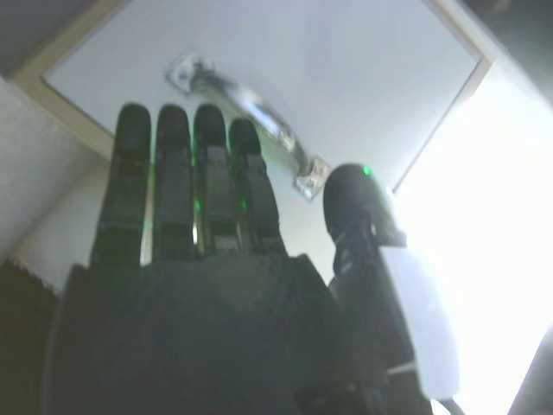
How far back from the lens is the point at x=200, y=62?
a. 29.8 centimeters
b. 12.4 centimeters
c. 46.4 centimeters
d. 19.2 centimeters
d
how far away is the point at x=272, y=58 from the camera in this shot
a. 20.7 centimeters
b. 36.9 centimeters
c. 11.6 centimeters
a
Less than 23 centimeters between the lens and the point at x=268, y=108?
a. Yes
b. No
a
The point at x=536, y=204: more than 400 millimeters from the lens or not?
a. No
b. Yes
b
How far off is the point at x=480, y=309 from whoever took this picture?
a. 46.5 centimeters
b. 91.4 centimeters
a
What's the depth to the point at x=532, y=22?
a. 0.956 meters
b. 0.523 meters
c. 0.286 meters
b
